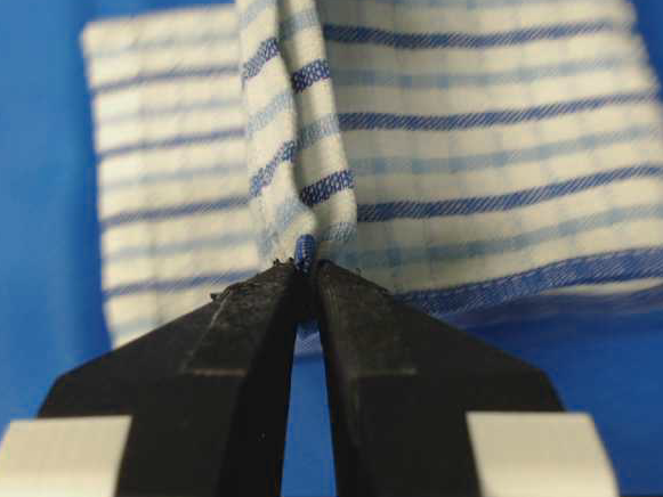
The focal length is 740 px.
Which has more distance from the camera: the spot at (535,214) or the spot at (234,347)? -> the spot at (535,214)
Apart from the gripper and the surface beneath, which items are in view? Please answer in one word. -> Towel
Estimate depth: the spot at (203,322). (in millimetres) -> 110 millimeters
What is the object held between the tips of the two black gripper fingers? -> It is a piece of cloth that resembles a towel.
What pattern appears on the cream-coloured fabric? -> The fabric has stripes in dark blue and light blue.
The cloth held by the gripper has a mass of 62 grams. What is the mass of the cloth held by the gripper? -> The cloth has a mass of 62 grams.
